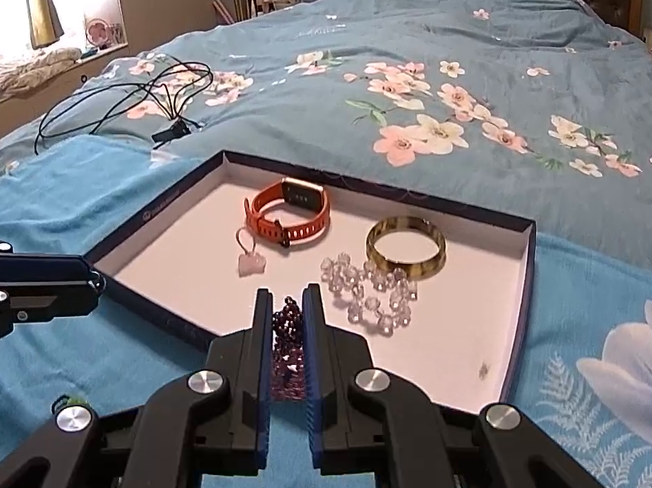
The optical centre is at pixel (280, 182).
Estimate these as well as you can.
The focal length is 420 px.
What is the position of the orange watch expressed in the camera frame? Axes: x right, y up, z backward. Answer in centimeters.

(0.6, 0.6, -36.9)

In centimeters, what is the displacement from the camera's optical center to the pink charm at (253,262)? Use the axes x right, y up, z backward.

(-2.3, -4.9, -31.3)

